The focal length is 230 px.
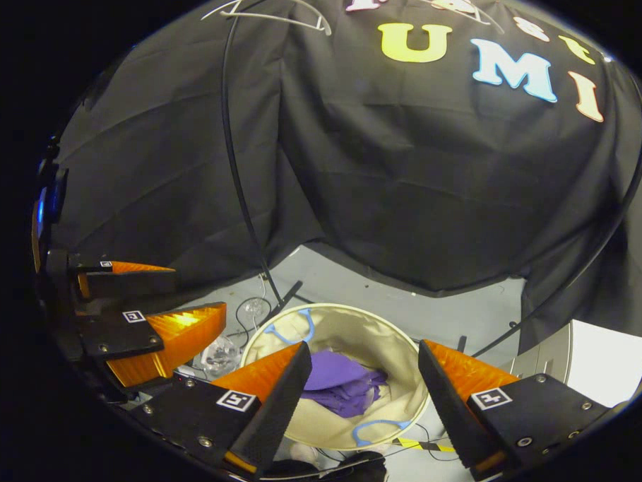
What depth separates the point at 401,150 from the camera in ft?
2.436

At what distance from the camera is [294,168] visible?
103.4 centimetres

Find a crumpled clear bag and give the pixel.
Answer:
(218, 353)

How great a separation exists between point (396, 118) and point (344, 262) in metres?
0.833

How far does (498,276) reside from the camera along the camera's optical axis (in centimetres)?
89.4

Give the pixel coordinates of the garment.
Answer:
[339, 382]

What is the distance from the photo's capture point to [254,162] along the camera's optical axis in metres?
0.950

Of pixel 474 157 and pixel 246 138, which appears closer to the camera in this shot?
pixel 474 157

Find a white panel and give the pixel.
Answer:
(606,357)

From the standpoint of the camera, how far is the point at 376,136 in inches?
30.05

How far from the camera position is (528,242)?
697 millimetres

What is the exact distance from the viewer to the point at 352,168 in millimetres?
882

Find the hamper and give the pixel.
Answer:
(363, 334)

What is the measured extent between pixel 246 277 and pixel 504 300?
1414mm

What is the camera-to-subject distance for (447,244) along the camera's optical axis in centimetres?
87.0

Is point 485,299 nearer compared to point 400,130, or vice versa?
point 400,130

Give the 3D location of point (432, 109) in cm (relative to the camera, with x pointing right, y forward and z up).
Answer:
(36.7, 60.5, 54.2)

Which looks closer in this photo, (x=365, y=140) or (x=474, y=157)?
(x=474, y=157)

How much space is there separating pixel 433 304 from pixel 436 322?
0.369 ft

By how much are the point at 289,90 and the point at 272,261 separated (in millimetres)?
970

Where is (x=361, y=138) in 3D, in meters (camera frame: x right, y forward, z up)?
(0.144, 0.795, 0.458)
